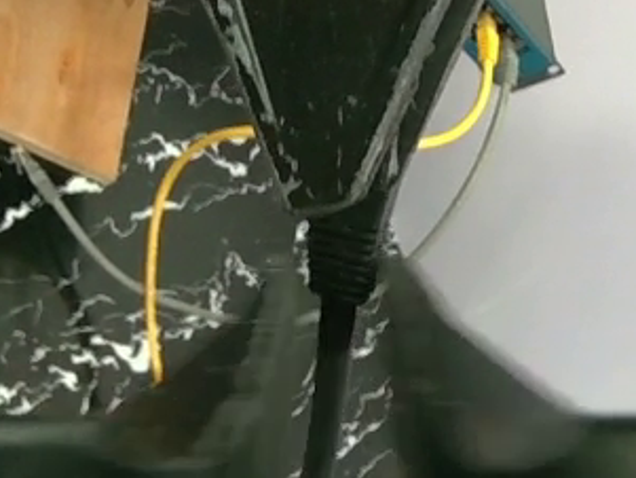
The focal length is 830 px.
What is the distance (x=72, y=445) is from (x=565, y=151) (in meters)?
0.754

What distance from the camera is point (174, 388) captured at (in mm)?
91

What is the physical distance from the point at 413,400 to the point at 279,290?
0.047 m

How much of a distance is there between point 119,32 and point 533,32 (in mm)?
321

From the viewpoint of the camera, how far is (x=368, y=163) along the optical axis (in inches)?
4.74

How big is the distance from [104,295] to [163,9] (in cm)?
26.2

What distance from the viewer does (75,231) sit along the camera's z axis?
1.876ft

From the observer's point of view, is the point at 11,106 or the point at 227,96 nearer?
the point at 11,106

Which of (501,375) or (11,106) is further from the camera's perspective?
(11,106)

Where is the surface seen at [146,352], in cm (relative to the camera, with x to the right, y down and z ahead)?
(-12.2, 8.0, 60.6)

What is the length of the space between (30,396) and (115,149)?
0.186m

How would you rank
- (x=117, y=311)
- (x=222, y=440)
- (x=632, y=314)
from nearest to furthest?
(x=222, y=440) < (x=117, y=311) < (x=632, y=314)

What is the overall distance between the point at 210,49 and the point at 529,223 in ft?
1.119

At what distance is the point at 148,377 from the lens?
602mm

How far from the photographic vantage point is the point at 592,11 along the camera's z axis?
691 mm

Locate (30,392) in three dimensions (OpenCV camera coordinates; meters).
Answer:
(-0.180, 0.095, 0.534)

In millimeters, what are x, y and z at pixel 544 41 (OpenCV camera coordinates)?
(149, -130, 531)

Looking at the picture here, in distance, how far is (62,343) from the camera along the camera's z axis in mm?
558

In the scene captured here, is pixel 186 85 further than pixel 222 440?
Yes

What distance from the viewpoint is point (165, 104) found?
0.680 metres

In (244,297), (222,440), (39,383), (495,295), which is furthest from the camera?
(495,295)

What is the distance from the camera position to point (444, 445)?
71 mm

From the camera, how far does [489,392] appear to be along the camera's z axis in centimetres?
8.7
